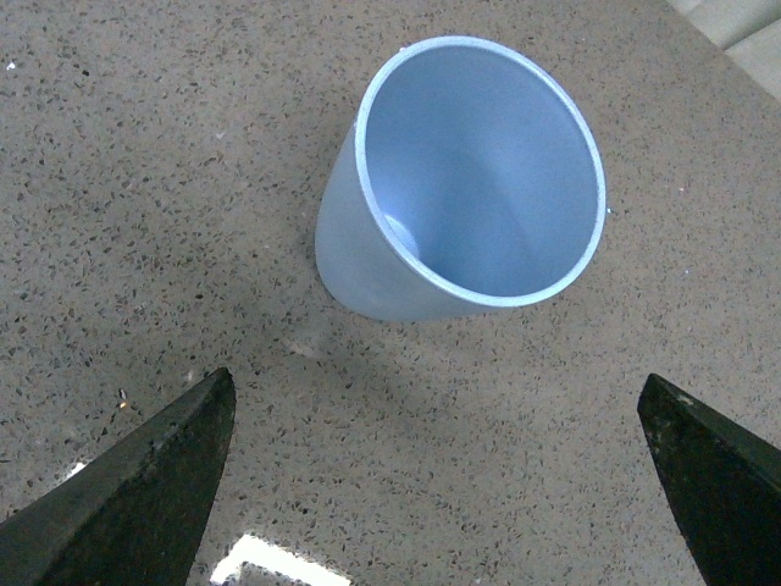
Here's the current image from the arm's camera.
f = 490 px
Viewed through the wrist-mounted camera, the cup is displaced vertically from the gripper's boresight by 0.1 centimetres up.
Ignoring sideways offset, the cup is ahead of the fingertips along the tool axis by 11.8 centimetres.
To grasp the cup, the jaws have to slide right.
